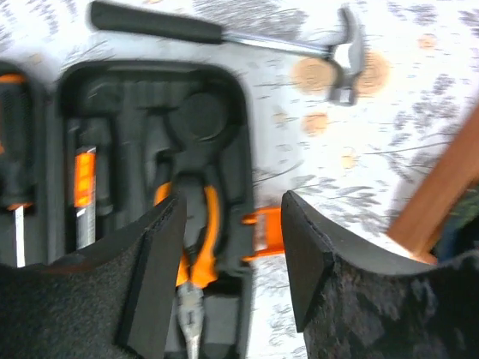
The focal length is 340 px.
Query: Hit the hammer @ x=108, y=16 from its right side, as seen in the image: would it move toward the picture's middle?
1) yes
2) no
Result: 2
Query: In a 1x2 grid whose cells are indexed by increasing x, which cell contains the hammer @ x=108, y=16, column 0 or column 1?
1) column 0
2) column 1
Result: 1
